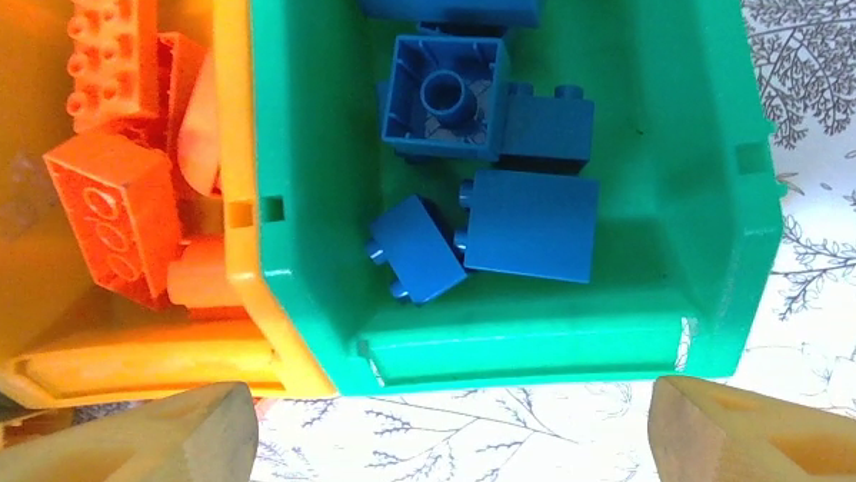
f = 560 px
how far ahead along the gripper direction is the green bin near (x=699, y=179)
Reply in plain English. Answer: Around 6.3cm to go.
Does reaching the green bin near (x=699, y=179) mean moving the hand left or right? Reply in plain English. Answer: Right!
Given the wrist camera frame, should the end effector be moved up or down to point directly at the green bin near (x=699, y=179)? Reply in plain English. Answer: Camera frame says up.
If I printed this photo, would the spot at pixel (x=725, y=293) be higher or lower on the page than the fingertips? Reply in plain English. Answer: In the photo, the spot at pixel (x=725, y=293) appears higher than the fingertips.
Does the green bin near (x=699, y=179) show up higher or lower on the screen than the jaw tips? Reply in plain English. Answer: The green bin near (x=699, y=179) is higher in the image.
